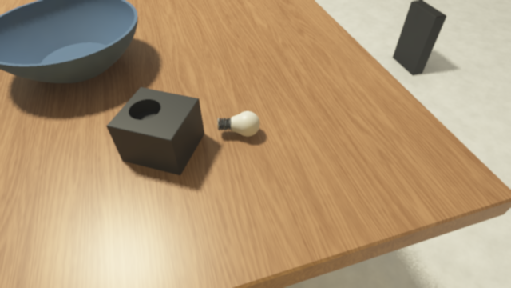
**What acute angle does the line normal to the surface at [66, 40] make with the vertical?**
39°.

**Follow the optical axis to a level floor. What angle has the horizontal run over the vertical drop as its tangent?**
44°.

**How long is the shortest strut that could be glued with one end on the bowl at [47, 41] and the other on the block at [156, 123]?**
7.6 centimetres.

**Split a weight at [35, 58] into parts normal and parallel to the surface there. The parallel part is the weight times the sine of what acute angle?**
39°.

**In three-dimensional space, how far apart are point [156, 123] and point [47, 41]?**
27.7 centimetres.

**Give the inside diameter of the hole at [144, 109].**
2.9 centimetres.

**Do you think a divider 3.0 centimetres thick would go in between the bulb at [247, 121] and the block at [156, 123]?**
No.

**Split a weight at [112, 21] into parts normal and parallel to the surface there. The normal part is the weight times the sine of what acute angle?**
41°.

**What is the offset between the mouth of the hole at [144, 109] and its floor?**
1.4 centimetres.

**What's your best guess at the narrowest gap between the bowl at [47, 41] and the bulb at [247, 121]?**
14.6 centimetres.

